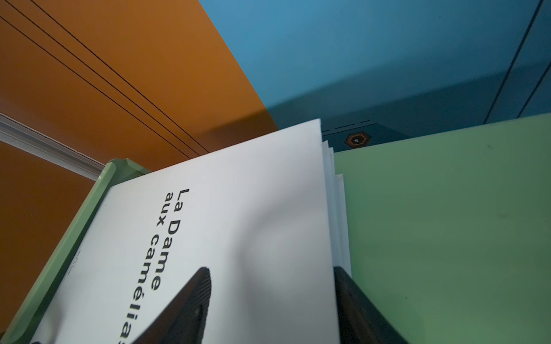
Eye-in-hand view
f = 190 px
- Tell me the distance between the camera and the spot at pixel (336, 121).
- The camera sees the spot at pixel (336, 121) at a depth of 35.2 centimeters.
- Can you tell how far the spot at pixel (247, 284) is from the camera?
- In camera coordinates, the spot at pixel (247, 284) has a depth of 10.0 centimeters.
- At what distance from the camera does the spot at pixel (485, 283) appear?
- In this image, the depth of the spot at pixel (485, 283) is roughly 10.9 centimeters.
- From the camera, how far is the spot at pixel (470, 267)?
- Seen from the camera, the spot at pixel (470, 267) lies at a depth of 11.4 centimeters.
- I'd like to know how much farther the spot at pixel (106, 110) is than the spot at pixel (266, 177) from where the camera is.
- With the spot at pixel (266, 177) set to zero depth, the spot at pixel (106, 110) sits at 27.8 centimeters.
